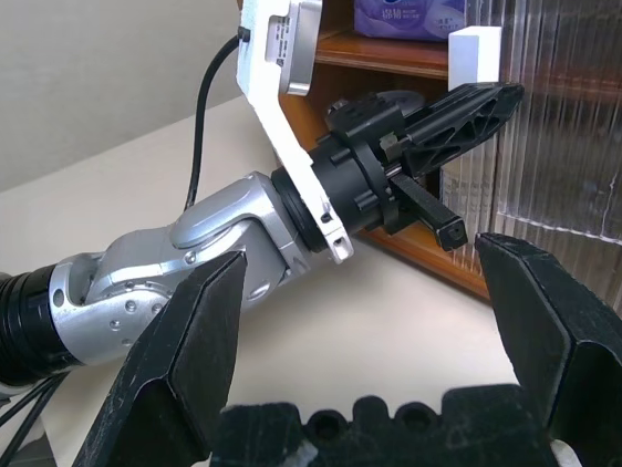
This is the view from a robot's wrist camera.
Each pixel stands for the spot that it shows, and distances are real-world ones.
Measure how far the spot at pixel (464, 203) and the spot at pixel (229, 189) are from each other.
17.3 cm or so.

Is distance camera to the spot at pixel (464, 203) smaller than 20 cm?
no

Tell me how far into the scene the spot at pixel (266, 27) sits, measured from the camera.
The depth is 16.0 cm.

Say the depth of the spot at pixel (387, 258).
Estimated at 34.3 cm.

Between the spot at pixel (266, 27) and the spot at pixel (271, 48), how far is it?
Looks like 0.8 cm.

